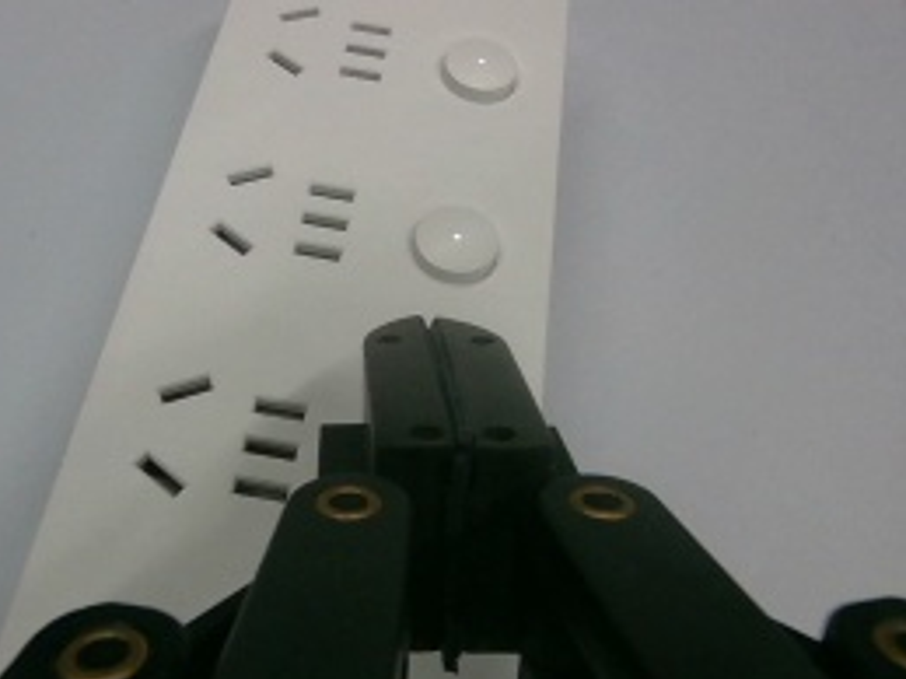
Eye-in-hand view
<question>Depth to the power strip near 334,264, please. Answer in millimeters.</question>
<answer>Around 126 millimeters.</answer>
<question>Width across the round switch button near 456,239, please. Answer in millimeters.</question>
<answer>Around 14 millimeters.</answer>
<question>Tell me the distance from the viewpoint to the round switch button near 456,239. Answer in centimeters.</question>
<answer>Around 12.8 centimeters.</answer>
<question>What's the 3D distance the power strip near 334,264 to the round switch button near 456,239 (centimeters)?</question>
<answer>Around 2.1 centimeters.</answer>
